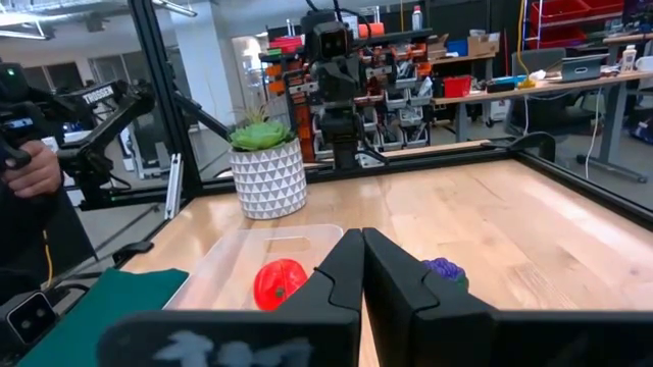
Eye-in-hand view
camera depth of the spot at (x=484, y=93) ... 230.8 centimetres
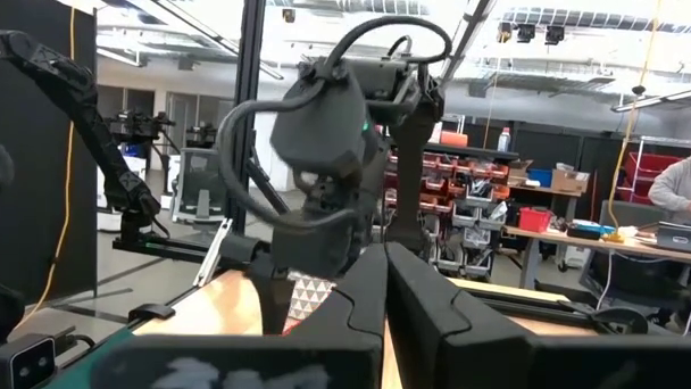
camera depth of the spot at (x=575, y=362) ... 3.5 centimetres
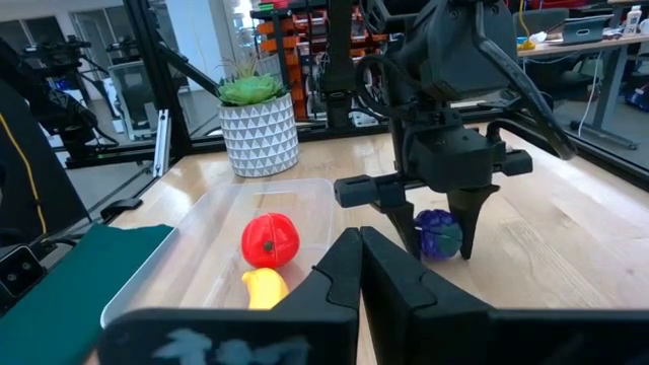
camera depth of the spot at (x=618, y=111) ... 309.3 centimetres
